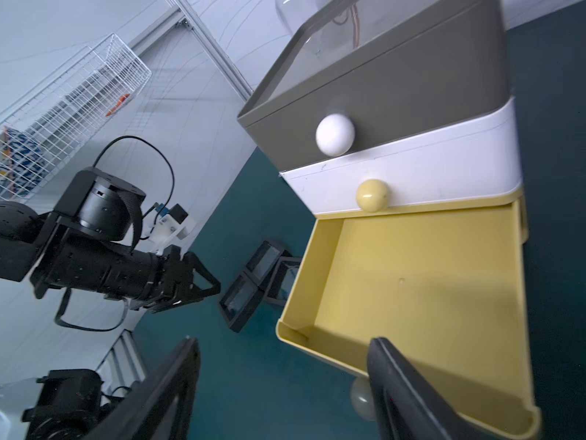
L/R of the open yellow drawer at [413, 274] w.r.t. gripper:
right
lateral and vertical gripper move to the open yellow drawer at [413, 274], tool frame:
right 141 millimetres / down 75 millimetres
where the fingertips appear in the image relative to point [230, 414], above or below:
above
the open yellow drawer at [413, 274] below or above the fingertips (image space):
above
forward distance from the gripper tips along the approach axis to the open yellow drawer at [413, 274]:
144 millimetres
